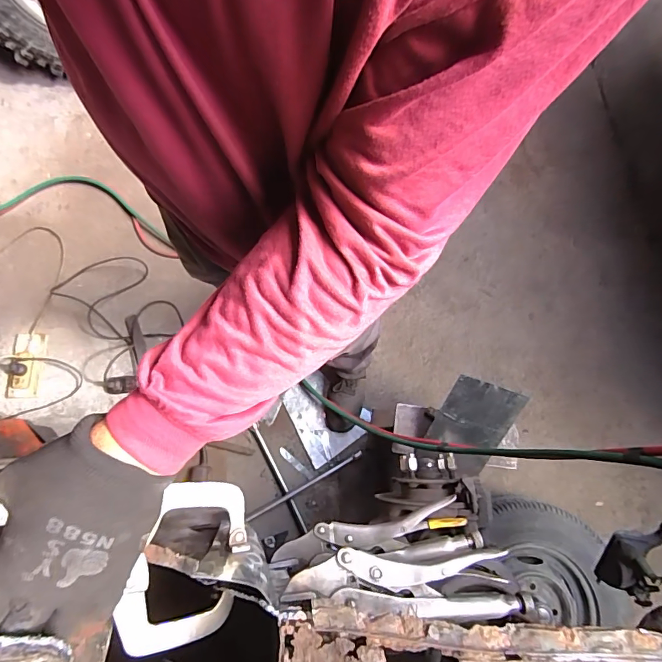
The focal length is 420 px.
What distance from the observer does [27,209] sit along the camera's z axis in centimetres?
151.9

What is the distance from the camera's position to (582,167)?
1.75 m

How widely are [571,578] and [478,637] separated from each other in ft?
3.67

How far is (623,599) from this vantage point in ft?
3.64

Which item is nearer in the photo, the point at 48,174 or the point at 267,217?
the point at 267,217

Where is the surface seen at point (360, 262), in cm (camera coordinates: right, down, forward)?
(2.0, -4.6, 28.5)

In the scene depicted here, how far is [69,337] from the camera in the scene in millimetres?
1375

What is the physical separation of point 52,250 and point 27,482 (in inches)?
57.90

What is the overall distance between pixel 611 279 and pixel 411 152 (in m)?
1.62

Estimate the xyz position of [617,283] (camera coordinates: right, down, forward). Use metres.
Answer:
(1.039, -0.173, 1.525)

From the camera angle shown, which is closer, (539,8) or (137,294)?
(539,8)

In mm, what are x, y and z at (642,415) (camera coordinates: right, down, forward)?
(1053, 285, 1422)

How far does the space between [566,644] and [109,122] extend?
51.9 centimetres

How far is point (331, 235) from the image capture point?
0.933ft

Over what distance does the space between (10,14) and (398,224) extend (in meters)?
1.80

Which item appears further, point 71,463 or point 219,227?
point 219,227

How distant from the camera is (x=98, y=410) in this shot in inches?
51.24

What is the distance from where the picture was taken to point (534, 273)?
1506mm

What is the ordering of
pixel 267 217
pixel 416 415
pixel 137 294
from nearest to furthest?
pixel 267 217 → pixel 416 415 → pixel 137 294

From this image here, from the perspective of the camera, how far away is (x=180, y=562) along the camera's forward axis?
36.8 cm

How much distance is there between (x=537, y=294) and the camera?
1486 millimetres

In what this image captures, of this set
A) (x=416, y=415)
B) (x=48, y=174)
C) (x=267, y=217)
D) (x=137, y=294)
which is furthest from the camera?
(x=48, y=174)

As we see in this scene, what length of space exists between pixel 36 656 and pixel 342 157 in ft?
1.18
